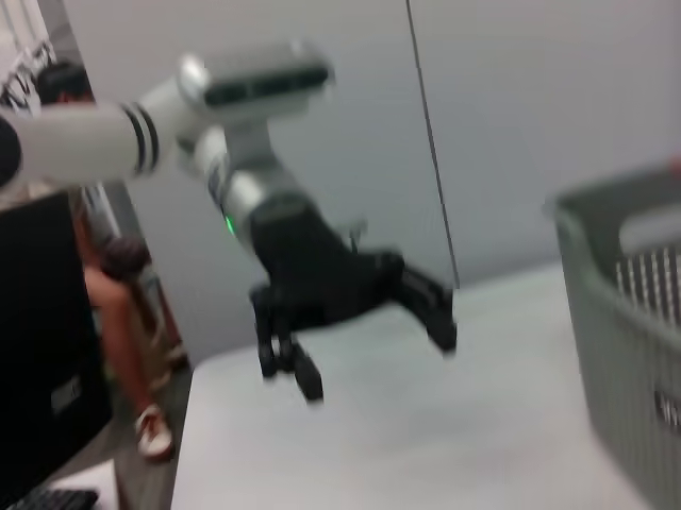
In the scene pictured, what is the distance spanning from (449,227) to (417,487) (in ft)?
1.353

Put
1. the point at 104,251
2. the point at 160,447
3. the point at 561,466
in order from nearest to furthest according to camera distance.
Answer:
the point at 561,466, the point at 160,447, the point at 104,251

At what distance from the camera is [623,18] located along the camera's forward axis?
29.86 inches

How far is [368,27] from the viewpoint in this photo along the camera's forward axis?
738 millimetres

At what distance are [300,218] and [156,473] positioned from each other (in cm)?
160.2

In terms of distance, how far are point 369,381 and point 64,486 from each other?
556mm

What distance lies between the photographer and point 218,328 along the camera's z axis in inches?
34.27

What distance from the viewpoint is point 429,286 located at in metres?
0.445

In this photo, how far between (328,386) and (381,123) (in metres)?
0.323

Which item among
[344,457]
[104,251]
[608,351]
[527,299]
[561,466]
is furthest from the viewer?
[104,251]

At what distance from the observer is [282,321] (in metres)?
0.436

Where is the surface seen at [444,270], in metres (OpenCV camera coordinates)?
(0.128, 0.016, 0.847)

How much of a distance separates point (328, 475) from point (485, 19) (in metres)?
0.532

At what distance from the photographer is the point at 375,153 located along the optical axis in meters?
0.789

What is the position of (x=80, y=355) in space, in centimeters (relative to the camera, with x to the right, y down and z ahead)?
(-35.3, 12.9, 86.1)

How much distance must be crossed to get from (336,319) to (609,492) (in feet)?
0.700

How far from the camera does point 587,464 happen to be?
461 mm

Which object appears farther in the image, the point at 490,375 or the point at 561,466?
the point at 490,375

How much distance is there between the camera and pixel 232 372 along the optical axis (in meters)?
0.735

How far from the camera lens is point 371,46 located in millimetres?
745

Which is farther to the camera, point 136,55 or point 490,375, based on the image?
point 136,55

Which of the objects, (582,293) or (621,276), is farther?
(621,276)

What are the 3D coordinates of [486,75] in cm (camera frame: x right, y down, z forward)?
(16.5, -21.6, 76.6)
